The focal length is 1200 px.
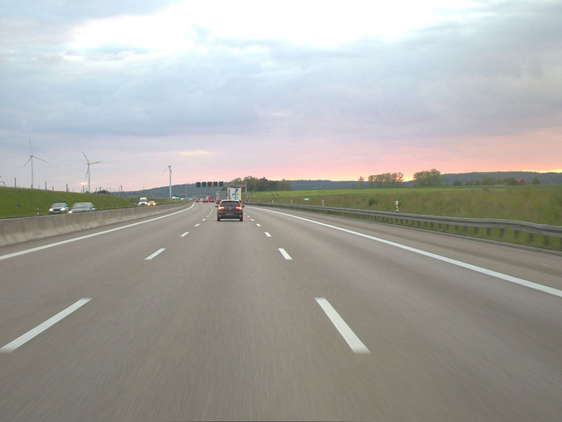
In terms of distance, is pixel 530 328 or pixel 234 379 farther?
pixel 530 328

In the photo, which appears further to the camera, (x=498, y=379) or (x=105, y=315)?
(x=105, y=315)

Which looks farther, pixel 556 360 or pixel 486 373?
pixel 556 360

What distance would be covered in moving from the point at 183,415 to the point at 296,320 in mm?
6662

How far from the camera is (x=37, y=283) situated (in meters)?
21.6

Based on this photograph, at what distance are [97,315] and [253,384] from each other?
6213 millimetres

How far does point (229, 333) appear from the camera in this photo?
45.3 ft

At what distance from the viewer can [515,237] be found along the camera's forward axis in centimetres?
4050

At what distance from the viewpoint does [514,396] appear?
9491 millimetres

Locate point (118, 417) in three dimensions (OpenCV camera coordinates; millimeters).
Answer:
(-1149, 1445, 8481)

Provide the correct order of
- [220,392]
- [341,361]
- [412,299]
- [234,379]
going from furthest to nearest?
[412,299] > [341,361] > [234,379] > [220,392]

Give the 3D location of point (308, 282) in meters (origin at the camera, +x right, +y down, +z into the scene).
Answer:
(0.50, 1.31, 22.31)

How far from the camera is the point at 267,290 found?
66.0 ft

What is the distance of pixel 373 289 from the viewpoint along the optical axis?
2052 centimetres

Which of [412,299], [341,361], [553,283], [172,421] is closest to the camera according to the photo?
[172,421]

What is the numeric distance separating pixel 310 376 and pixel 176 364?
1.43 metres

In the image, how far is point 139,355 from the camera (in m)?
11.9

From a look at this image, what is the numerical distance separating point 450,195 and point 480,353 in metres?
59.1

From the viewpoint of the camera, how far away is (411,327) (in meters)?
14.6

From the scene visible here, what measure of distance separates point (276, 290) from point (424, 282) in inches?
141

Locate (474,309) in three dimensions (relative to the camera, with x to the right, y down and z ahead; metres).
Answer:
(2.71, 1.37, 16.91)

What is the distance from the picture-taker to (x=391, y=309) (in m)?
17.0

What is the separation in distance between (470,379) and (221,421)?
2835 millimetres
